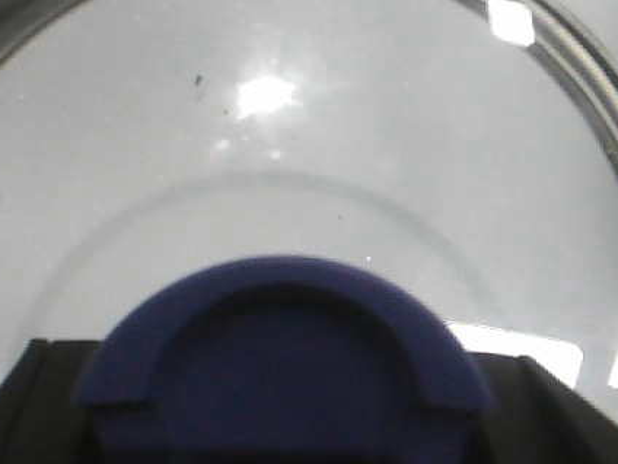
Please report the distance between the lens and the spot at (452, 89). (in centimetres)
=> 22.9
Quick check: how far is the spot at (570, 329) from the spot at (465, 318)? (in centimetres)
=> 3.5
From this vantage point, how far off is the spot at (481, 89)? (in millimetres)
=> 229
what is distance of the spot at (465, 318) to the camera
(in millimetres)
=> 239
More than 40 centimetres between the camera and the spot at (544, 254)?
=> No
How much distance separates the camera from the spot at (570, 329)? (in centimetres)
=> 24.2
